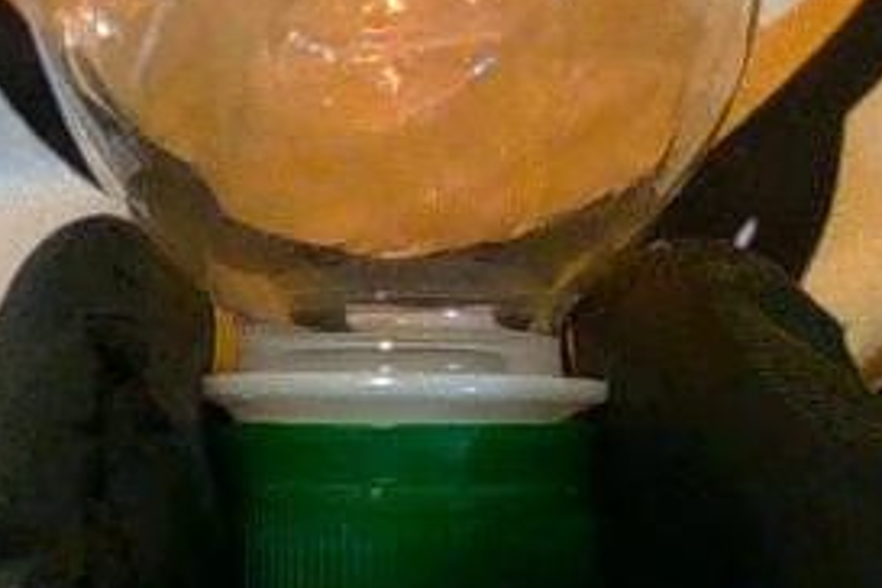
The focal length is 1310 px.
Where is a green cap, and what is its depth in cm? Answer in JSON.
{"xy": [418, 557], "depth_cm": 7.7}
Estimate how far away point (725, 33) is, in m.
0.10
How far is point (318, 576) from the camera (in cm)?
7.7
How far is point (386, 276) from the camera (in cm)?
8.6
